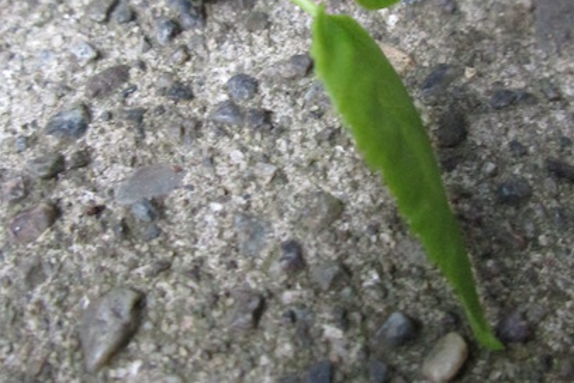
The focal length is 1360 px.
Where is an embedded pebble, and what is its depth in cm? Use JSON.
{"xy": [109, 325], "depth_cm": 11.3}
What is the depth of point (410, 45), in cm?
13.3
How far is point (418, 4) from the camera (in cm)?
13.7
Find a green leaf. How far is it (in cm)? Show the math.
Location: (396, 148)
Endpoints: (322, 10), (500, 348)
Apparent span = sqrt((500 - 322)**2 + (348 - 10)**2) = 382 px
True span ~ 3.0 cm
Distance = focal length * true span / apparent span = 1360 * 3.0 / 382 = 10.7 cm
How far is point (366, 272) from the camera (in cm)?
11.5
